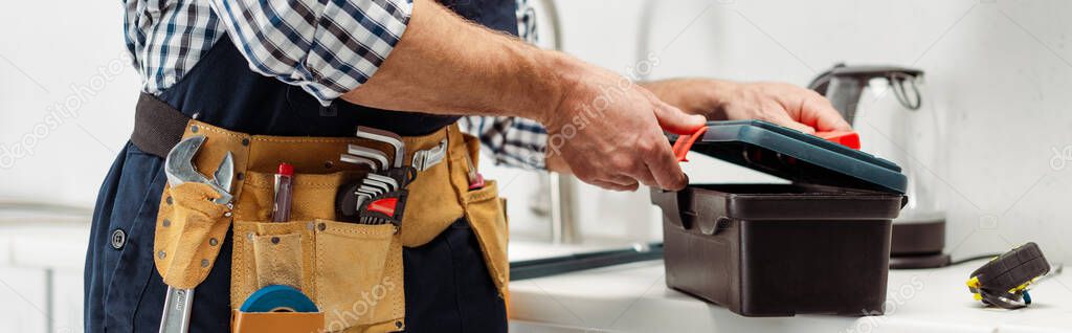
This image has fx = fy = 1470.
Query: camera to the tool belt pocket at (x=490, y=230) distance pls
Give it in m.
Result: About 2.00 meters.
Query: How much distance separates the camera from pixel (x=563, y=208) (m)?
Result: About 2.89 meters.
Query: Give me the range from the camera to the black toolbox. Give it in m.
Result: About 1.80 meters.
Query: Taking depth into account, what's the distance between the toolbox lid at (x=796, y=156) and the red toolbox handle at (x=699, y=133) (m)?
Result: About 0.17 meters.
